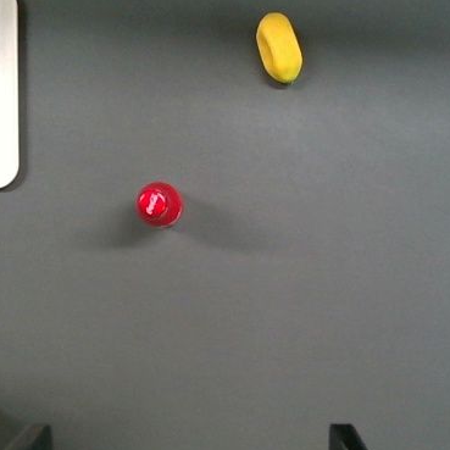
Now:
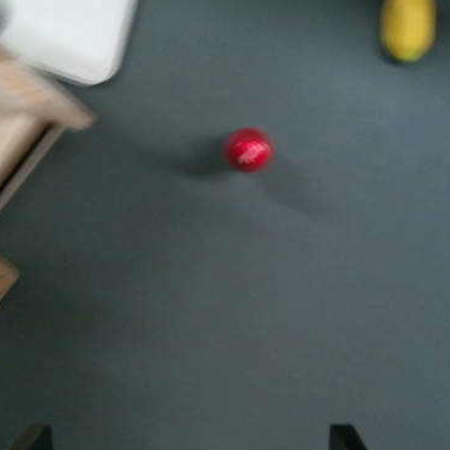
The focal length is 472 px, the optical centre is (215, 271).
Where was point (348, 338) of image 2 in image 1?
[328, 361]
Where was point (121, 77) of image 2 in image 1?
[26, 173]
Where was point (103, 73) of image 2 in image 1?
[10, 175]
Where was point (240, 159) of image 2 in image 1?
[155, 214]
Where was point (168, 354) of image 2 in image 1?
[152, 433]
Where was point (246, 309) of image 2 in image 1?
[216, 362]
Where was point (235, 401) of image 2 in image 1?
out of view
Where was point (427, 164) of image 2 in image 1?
[344, 168]
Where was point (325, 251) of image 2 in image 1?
[275, 281]
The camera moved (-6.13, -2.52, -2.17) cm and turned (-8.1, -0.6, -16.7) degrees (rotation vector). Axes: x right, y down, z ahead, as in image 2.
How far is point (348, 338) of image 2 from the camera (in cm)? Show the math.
Match in image 1: (328, 361)
Lens distortion: small
With the camera's turn undone = (328, 361) rotated by (8.1, 0.6, 16.7) degrees = (310, 323)
Disparity in x = 310 − 348 = -38 px
Pixels from centre = 310 − 215 = 95 px
Depth = (focal length × move right − pixels from centre × move ahead) ÷ disparity = (472 × (-6.13) − 95 × (-2.17)) ÷ (-38) = (-2893.36 − (-206.15)) ÷ (-38) = -2687.21 ÷ (-38) = 70.7 cm
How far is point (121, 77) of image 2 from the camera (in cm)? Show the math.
Match in image 1: (26, 173)
Lens distortion: small
With the camera's turn undone = (26, 173) rotated by (8.1, 0.6, 16.7) degrees = (70, 49)
Disparity in x = 70 − 121 = -51 px
Pixels from centre = 70 − 215 = -145 px
Depth = (focal length × move right − pixels from centre × move ahead) ÷ disparity = (472 × (-6.13) − (-145) × (-2.17)) ÷ (-51) = (-2893.36 − 314.65) ÷ (-51) = -3208.01 ÷ (-51) = 62.9 cm
